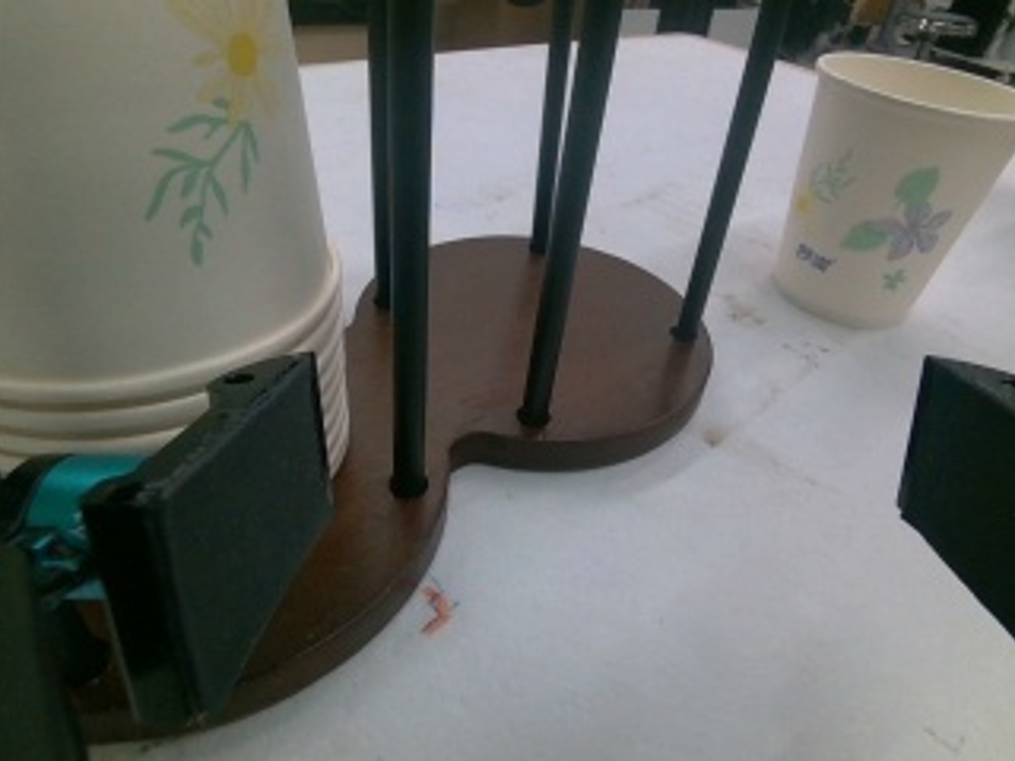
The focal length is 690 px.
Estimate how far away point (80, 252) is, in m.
0.09
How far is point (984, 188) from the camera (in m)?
0.22
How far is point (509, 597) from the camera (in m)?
0.14
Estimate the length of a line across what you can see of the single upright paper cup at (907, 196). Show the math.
Actual size ≈ 9.8 cm
Edges: (880, 327), (935, 66)
Apparent size = √((935 - 880)² + (327 - 66)²) = 267 px
